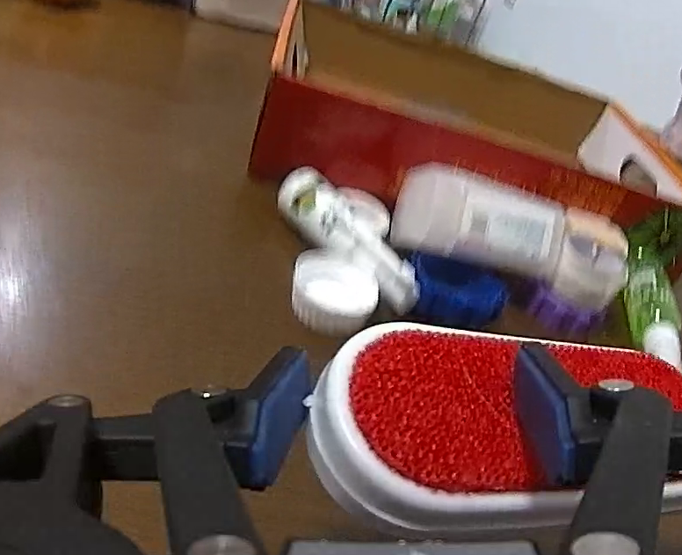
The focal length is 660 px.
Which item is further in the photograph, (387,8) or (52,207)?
(387,8)

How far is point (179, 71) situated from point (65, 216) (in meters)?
0.23

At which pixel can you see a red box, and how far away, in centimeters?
(419, 140), 37.6 centimeters

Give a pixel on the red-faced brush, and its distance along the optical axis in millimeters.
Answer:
[490, 431], 141 millimeters

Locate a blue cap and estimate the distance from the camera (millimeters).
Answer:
(454, 286), 334 millimeters

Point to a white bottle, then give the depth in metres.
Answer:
(490, 219), 0.337 metres

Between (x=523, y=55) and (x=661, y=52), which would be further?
(x=523, y=55)

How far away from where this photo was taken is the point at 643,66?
125.1cm

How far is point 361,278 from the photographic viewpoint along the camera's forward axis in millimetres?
317

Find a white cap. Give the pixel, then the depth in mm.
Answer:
(330, 290), 302 mm

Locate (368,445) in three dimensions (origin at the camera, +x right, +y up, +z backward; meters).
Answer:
(0.005, -0.035, -0.135)

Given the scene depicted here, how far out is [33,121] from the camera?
0.36 meters

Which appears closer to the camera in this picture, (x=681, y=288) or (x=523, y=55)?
(x=681, y=288)

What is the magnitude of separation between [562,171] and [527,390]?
0.30m

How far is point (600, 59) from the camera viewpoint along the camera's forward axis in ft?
4.65

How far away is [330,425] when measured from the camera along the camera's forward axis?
138 millimetres

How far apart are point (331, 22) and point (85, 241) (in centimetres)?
34.3

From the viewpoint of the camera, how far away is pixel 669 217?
1.354ft

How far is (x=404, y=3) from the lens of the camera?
2254 millimetres

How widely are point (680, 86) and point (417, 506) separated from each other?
1.26 m

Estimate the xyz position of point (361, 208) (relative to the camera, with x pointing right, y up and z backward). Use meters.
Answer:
(0.012, 0.040, -0.386)

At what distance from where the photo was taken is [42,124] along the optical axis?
364 mm
